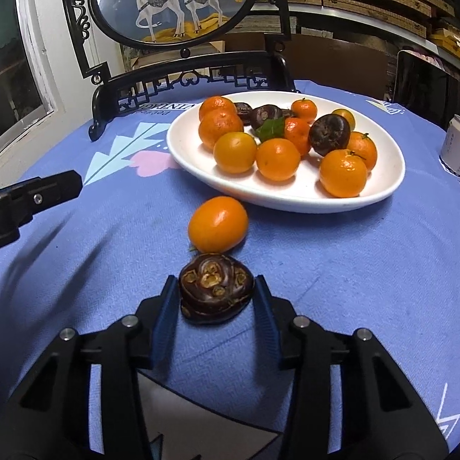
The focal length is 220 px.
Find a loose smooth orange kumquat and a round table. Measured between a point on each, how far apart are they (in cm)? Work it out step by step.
Loose smooth orange kumquat: pixel (218, 223), depth ≈ 12.8 cm
Round table: pixel (374, 283), depth ≈ 11.5 cm
Gap across the image ≈ 11.5 cm
Depth gap = 12.8 − 11.5 = 1.3 cm
Distance = √(gap across the image² + depth gap²) = √(11.5² + 1.3²) = 11.6 cm
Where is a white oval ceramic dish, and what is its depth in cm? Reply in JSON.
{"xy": [286, 201], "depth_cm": 12.5}
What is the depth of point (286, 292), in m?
0.125
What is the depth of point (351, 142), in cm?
15.8
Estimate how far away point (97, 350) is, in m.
0.062
